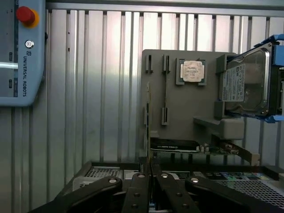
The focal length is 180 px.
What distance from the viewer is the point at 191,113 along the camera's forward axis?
378 millimetres

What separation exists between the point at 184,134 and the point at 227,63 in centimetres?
16.6

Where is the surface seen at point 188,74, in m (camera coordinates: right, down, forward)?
(0.098, -0.071, 0.363)

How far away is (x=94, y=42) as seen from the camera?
38.2cm

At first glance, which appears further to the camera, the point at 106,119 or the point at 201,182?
the point at 106,119

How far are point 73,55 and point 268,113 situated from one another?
0.38 metres

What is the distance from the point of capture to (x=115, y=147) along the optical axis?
0.39m

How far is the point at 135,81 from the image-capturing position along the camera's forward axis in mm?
385

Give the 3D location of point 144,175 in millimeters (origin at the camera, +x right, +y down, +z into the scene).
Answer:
(2, 43, 112)

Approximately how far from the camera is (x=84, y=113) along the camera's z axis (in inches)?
15.19

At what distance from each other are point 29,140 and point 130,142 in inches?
8.91

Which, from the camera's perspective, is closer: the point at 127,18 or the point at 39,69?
the point at 39,69

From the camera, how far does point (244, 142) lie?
39.1 centimetres

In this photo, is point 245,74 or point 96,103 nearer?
point 245,74

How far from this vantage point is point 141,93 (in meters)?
0.38

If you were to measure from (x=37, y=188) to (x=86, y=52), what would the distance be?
0.32 metres

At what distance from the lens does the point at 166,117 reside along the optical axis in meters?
0.36

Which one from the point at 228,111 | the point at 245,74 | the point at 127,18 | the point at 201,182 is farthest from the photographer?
the point at 127,18

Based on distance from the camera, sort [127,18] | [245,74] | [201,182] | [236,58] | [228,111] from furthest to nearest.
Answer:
[127,18]
[228,111]
[236,58]
[245,74]
[201,182]

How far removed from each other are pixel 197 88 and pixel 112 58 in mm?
195

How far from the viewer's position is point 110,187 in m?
0.09

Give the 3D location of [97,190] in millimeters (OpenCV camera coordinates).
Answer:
(-23, 42, 89)

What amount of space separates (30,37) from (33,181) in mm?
312
